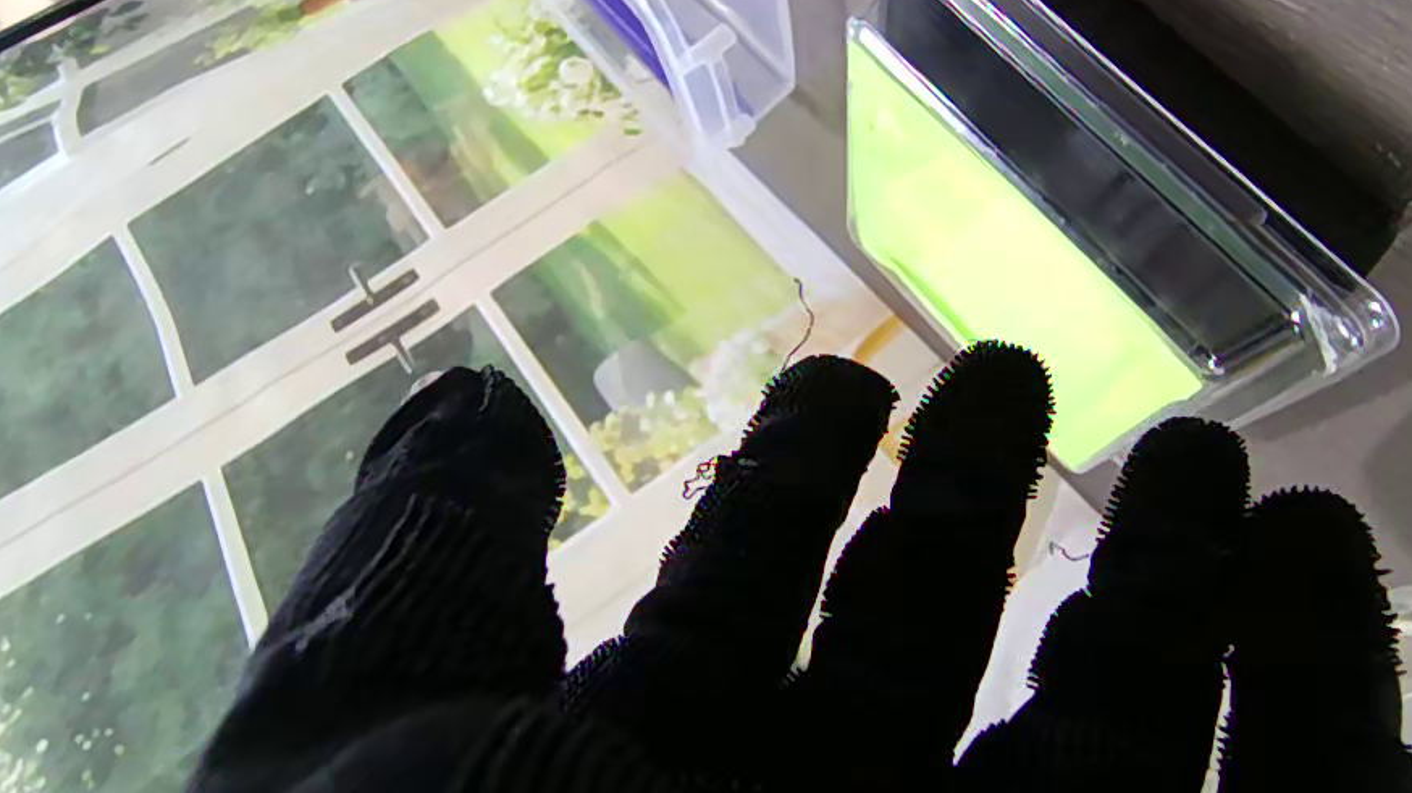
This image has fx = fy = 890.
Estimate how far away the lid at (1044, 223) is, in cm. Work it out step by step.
Real size ≈ 13.2 cm
Edge pixels: (850, 54), (1260, 412)
Size in the image = sqrt((1260 - 850)^2 + (412 - 54)^2) = 544 px
Distance = focal length * real size / size in the image = 890 * 13.2 / 544 = 21.6 cm
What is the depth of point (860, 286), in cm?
57.6
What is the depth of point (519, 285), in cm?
61.8
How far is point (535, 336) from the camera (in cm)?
58.8
